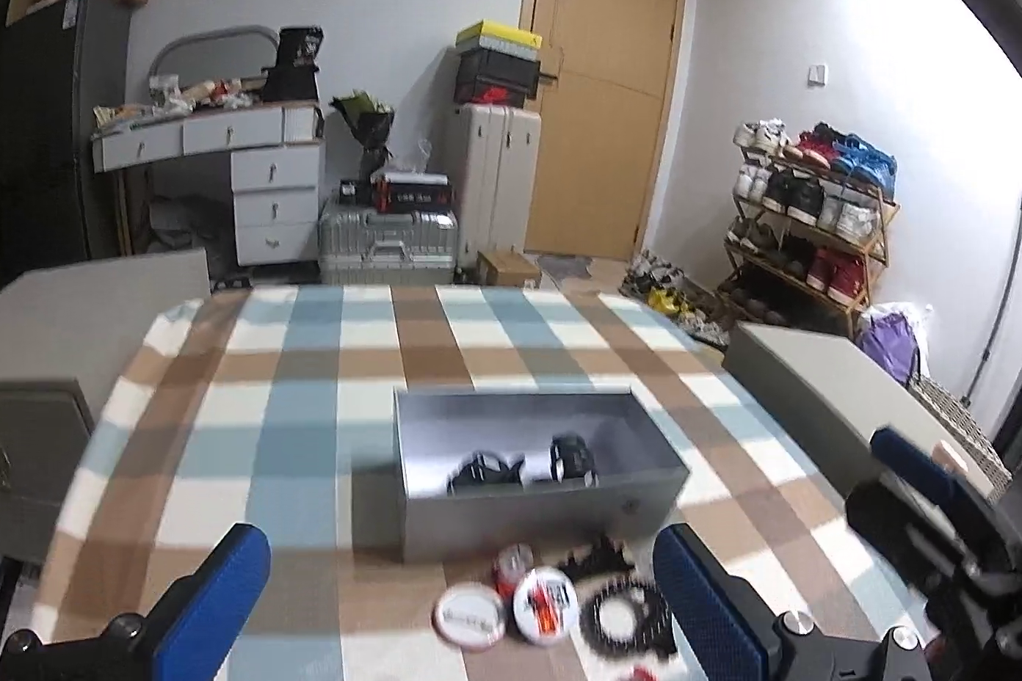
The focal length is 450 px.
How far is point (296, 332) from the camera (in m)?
0.49
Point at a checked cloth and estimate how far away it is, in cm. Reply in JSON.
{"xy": [254, 405], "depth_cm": 37.5}
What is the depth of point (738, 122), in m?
1.56
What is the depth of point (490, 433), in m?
0.34
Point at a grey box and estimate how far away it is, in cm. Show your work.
Position in the image: (442, 428)
Opposite edges: (399, 477), (680, 459)
Size in the image = √((680 − 399)² + (477 − 459)²) = 282 px
Actual size ≈ 19.9 cm
Depth = focal length × actual size ÷ size in the image = 450 × 19.9 ÷ 282 = 31.8 cm
